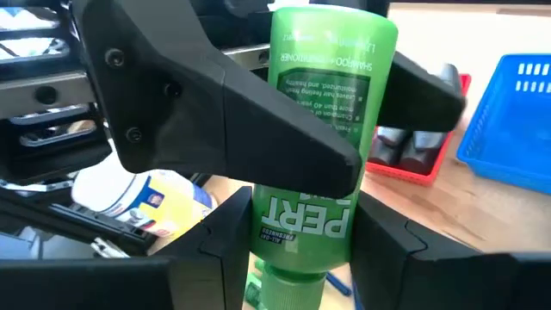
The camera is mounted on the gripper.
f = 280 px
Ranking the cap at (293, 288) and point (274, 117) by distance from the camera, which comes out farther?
The cap at (293, 288)
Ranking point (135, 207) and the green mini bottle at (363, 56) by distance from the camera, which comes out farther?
Point (135, 207)
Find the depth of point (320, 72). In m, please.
Approximately 0.073 meters
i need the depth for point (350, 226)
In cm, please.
Approximately 8.6 centimeters
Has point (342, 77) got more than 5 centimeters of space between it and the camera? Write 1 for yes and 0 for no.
1
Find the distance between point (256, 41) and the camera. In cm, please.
Approximately 12.8 centimeters
